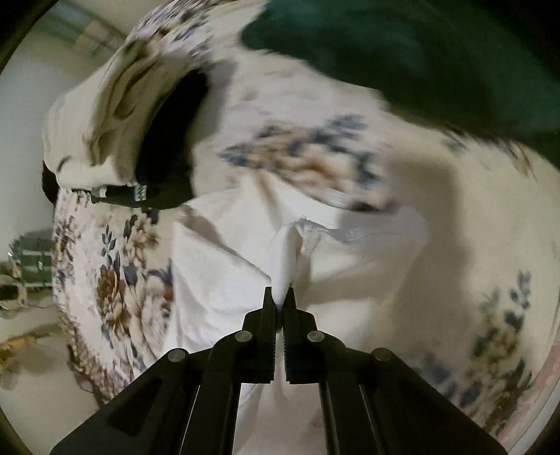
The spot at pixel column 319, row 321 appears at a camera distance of 20.0 cm.
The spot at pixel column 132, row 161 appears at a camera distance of 22.9 cm.
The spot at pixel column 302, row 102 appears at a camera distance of 24.0 cm.
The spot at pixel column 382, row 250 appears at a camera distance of 19.9 cm.
